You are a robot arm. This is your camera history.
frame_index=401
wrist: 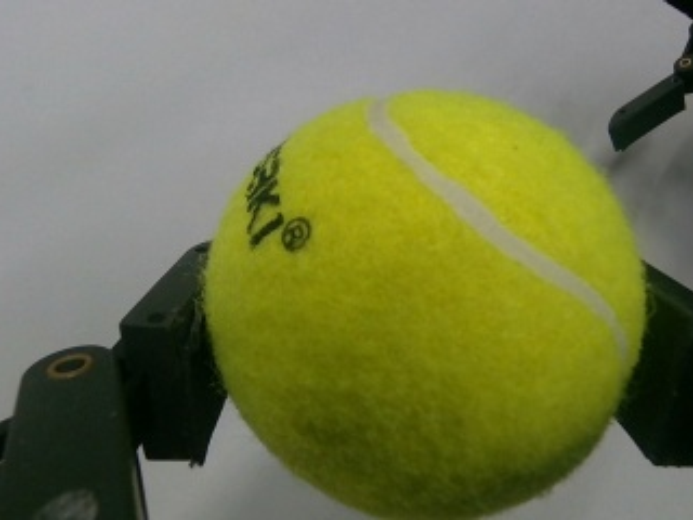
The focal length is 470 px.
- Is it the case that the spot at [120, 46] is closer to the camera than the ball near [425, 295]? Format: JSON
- {"result": false}
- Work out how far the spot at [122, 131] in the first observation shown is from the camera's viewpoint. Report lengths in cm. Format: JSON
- {"result_cm": 22.3}
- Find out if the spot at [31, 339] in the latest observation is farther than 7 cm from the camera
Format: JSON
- {"result": true}
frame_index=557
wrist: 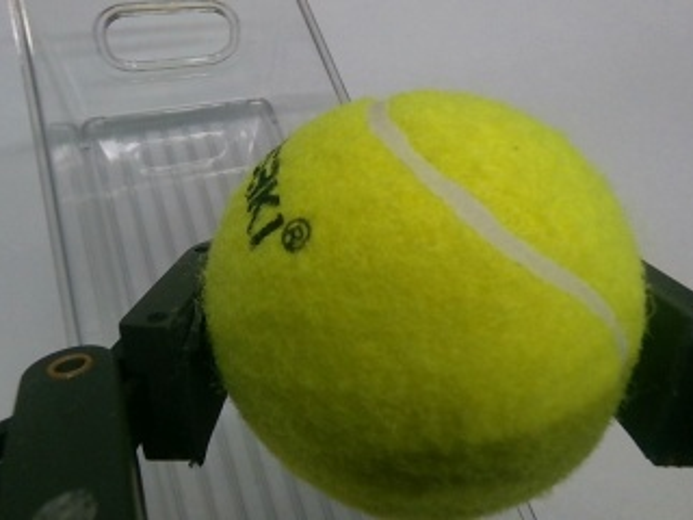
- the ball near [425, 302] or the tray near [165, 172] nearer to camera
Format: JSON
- {"result": "ball"}
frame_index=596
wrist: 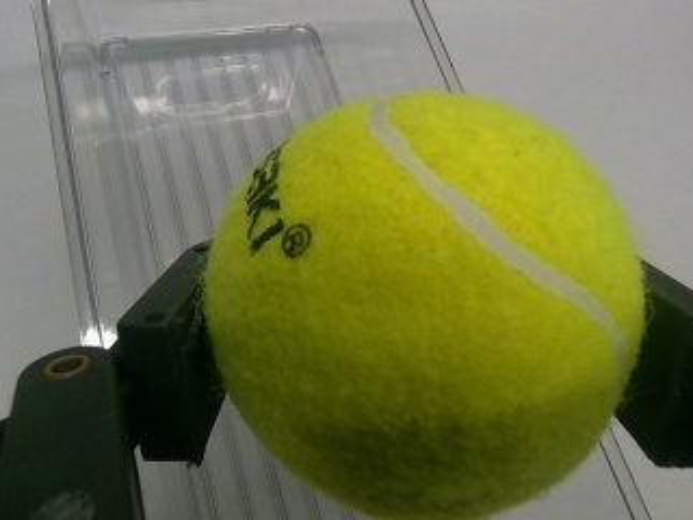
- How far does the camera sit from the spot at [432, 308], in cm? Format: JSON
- {"result_cm": 4.2}
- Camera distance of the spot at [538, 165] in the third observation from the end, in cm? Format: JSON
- {"result_cm": 4.6}
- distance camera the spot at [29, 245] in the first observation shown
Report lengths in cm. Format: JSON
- {"result_cm": 19.2}
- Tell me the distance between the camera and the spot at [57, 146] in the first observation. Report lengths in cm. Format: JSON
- {"result_cm": 21.3}
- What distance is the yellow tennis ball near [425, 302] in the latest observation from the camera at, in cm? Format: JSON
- {"result_cm": 4.2}
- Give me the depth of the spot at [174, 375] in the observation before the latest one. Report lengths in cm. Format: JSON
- {"result_cm": 7.1}
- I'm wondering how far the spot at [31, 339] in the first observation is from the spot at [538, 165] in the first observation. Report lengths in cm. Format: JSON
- {"result_cm": 19.5}
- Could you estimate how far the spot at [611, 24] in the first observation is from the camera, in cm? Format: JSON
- {"result_cm": 34.7}
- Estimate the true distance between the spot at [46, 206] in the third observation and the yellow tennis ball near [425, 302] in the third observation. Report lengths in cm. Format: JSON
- {"result_cm": 17.7}
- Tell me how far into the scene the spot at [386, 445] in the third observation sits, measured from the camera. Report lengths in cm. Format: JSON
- {"result_cm": 4.7}
